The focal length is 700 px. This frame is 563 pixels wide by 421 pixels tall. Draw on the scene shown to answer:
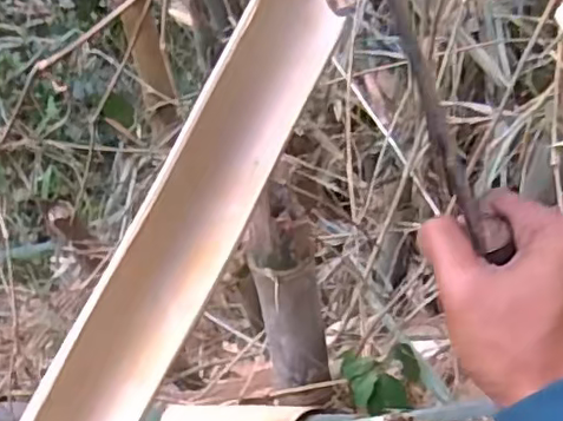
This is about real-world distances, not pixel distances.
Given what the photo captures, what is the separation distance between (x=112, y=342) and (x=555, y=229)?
209mm

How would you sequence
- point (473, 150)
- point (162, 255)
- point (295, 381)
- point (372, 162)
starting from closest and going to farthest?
point (162, 255) < point (295, 381) < point (473, 150) < point (372, 162)

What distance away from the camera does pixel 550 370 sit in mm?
293

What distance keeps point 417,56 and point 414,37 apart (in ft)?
0.138

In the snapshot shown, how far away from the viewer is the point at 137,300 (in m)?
0.338

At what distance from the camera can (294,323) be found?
866 millimetres

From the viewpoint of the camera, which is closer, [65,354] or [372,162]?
[65,354]

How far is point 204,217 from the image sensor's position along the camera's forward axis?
1.171 ft

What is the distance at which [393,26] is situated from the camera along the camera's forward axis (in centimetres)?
164.5

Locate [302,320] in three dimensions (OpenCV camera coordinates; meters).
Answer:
(0.026, 0.138, 0.872)

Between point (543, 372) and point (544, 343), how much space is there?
1.2 cm

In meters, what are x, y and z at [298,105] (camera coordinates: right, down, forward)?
(0.008, -0.055, 0.374)

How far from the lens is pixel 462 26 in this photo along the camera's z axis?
1.571 m

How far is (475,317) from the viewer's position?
0.305m

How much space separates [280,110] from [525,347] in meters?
0.169

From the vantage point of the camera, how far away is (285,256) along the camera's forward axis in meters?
0.793

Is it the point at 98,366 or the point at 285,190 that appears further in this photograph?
the point at 285,190

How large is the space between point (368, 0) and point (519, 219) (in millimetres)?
1321

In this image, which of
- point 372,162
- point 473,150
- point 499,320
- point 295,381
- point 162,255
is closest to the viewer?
point 499,320

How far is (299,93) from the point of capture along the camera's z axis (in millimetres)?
374

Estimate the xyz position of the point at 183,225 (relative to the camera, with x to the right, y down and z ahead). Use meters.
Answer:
(-0.050, 0.008, 0.351)

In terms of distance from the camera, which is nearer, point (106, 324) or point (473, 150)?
point (106, 324)

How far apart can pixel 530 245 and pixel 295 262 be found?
49.6 cm
